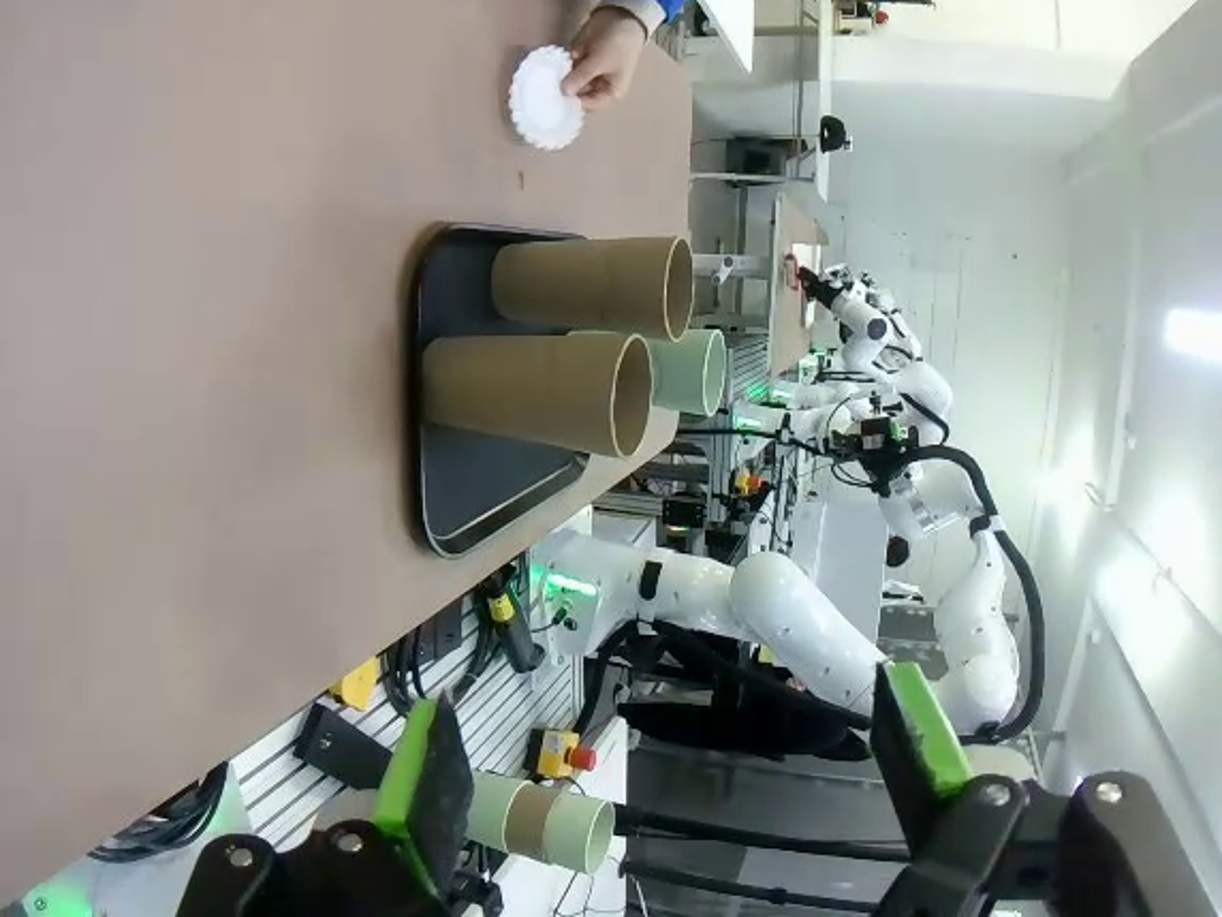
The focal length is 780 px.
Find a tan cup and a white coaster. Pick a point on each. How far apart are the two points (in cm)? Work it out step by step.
Tan cup: pixel (629, 285), depth ~ 58.5 cm
White coaster: pixel (547, 116), depth ~ 68.2 cm
Gap across the image ~ 19.8 cm
Depth gap = 68.2 - 58.5 = 9.7 cm
Distance = sqrt(gap across the image**2 + depth gap**2) = sqrt(19.8**2 + 9.7**2) = 22.0 cm
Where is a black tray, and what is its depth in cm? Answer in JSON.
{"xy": [477, 479], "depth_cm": 64.2}
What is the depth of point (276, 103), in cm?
37.1
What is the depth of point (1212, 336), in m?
2.903
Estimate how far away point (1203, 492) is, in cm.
290.8
